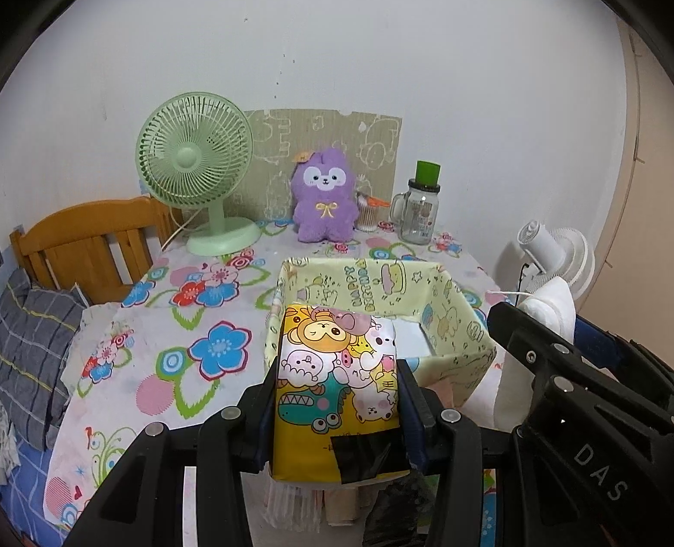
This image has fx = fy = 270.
Tell me which of the yellow cartoon-print fabric bin seen at x=381, y=291 and the cartoon-animal packet seen at x=338, y=373 sits nearer to the lens. Answer in a sentence.
Between the cartoon-animal packet seen at x=338, y=373 and the yellow cartoon-print fabric bin seen at x=381, y=291, the nearer to the camera turns out to be the cartoon-animal packet.

How do the surface at x=169, y=154 and the surface at x=124, y=192 compare, which is closer to the camera? Answer in a sentence.
Weighing the surface at x=169, y=154 against the surface at x=124, y=192 for camera distance, the nearer is the surface at x=169, y=154.

Would you say the surface at x=225, y=288 is behind the surface at x=333, y=144, depth-wise, from the camera's view?
No.

Would you say the surface at x=338, y=353 or the surface at x=357, y=518 is farther from the camera? Answer in a sentence.
Of the surface at x=338, y=353 and the surface at x=357, y=518, the more distant from the viewpoint is the surface at x=357, y=518.

1 m: is the surface at x=336, y=147 farther than that from the camera?
No.

Any idea how far the cartoon-animal packet seen at x=338, y=373 is from the yellow cartoon-print fabric bin seen at x=381, y=291? Answer in a sentence.
The 3D distance between the cartoon-animal packet seen at x=338, y=373 and the yellow cartoon-print fabric bin seen at x=381, y=291 comes to 0.236 m.

What's the distance between the surface at x=336, y=147 and the surface at x=333, y=144? Answer in a sentence.
The distance of the surface at x=336, y=147 from the surface at x=333, y=144 is about 0.009 m.

Estimate the real-world distance between the surface at x=225, y=288 and the surface at x=124, y=192. Answer in a sentence.
The surface at x=225, y=288 and the surface at x=124, y=192 are 0.498 m apart.

